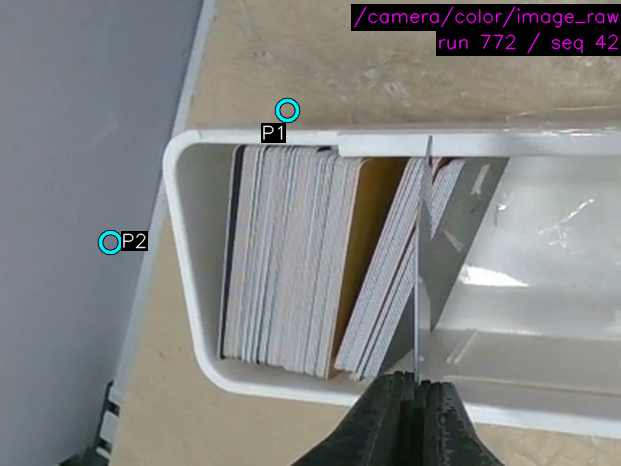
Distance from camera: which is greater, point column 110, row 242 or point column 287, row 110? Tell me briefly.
Farther: point column 110, row 242

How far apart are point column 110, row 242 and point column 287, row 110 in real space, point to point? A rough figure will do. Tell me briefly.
Straight line: 15 cm.

